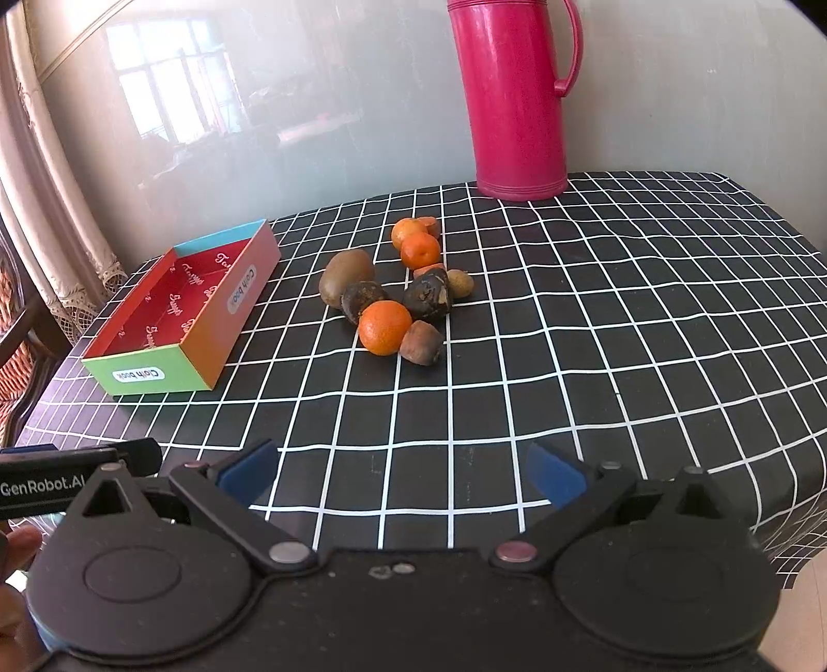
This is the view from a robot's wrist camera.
(1) If you packed items into a bag while scanning the picture left to right, would the pink flask go in after the kiwi?
Solution: yes
(2) Turn this photo 90° to the right: does the kiwi end up below or above the pink flask?
Solution: above
